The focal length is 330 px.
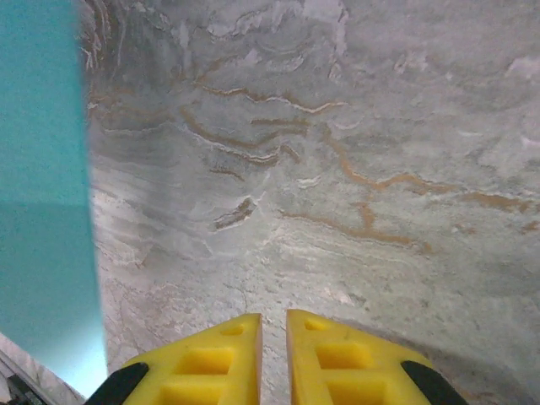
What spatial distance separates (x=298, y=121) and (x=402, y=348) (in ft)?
0.221

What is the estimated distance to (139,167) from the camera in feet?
0.527

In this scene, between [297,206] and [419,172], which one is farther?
[297,206]

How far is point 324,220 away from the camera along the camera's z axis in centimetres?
10.2

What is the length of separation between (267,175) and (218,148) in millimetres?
25

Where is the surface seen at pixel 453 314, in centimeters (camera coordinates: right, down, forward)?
(4.7, 2.9, 8.4)

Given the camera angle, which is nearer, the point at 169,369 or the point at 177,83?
the point at 169,369

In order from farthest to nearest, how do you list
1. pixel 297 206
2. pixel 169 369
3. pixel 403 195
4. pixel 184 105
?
1. pixel 184 105
2. pixel 297 206
3. pixel 403 195
4. pixel 169 369

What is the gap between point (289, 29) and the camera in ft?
0.319

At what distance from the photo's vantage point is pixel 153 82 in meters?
0.142

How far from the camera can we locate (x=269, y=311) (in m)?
0.124

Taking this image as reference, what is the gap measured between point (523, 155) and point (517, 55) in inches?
0.81

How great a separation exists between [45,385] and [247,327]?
1.341ft

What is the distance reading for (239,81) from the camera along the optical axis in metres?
0.113

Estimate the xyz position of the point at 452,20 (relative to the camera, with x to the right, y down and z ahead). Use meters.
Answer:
(0.040, -0.041, 0.072)

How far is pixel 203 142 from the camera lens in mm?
129

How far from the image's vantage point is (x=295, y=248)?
111 millimetres
